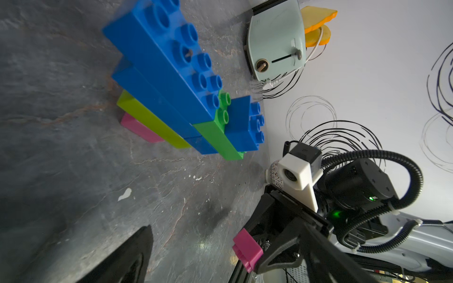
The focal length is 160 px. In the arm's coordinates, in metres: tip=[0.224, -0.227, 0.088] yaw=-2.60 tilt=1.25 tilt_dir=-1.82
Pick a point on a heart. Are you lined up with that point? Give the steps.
Heart: pixel (176, 86)
Going straight down, the gripper lands at: (135, 221)
Offset right in the picture ≈ -0.040 m, ignoring height (the point only appears right of the landing spot because of the viewpoint)
Offset up in the picture ≈ 0.073 m
Picture right, in the arm's axes = (cos(yaw), sin(yaw)) = (cos(-2.60), sin(-2.60)) = (-0.857, -0.516)
Picture up, in the arm's axes = (-sin(yaw), cos(yaw)) = (0.516, -0.857)
Move = offset right × picture right + offset up × picture up = -0.040 × (-0.857, -0.516) + 0.073 × (0.516, -0.857) = (0.072, -0.042) m
New position = tip + move = (0.224, -0.227) + (0.072, -0.042) = (0.296, -0.269) m
Distance to move = √(0.072² + (-0.042)²) = 0.083 m
Lined up (within 0.02 m)? 0.083 ≥ 0.02, so no
